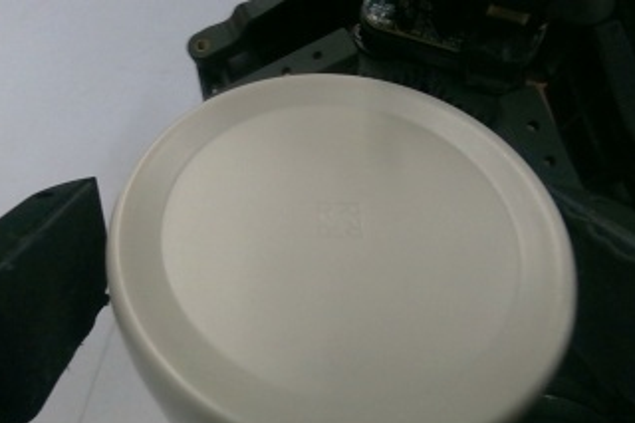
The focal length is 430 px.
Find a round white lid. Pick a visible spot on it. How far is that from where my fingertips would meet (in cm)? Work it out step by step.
Where the fingertips would meet: at (306, 219), depth ≈ 10.8 cm
Round white lid: at (342, 263), depth ≈ 7.7 cm
Forward = object depth − fingertip depth = 7.7 − 10.8 = -3.1 cm
Right of the fingertips ≈ 0.5 cm
Down from the fingertips ≈ 0.9 cm
Total distance = √(forward² + right² + down²) = √((-3.1)² + 0.5² + 0.9²) = 3.3 cm
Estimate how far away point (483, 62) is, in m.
0.130
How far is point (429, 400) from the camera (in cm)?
6.2
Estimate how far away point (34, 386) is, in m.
0.071
